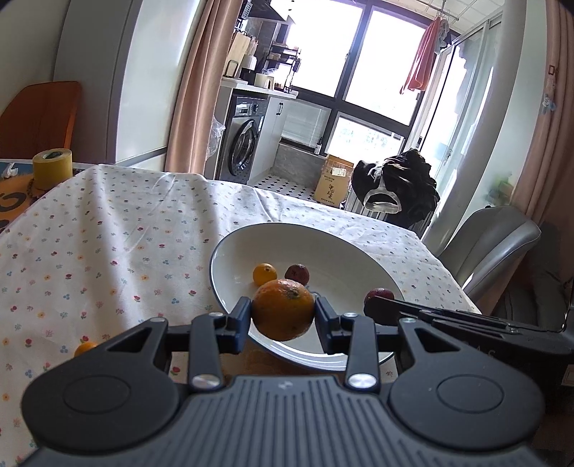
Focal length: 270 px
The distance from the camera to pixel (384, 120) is 7.9ft.
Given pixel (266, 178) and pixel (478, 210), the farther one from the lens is pixel (266, 178).
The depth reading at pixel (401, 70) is 6.8ft.
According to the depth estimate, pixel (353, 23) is 6.7ft from the camera.
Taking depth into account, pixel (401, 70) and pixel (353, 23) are 2.4ft apart.
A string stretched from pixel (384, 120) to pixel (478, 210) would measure 5.7ft.
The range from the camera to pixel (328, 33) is 7.1ft.
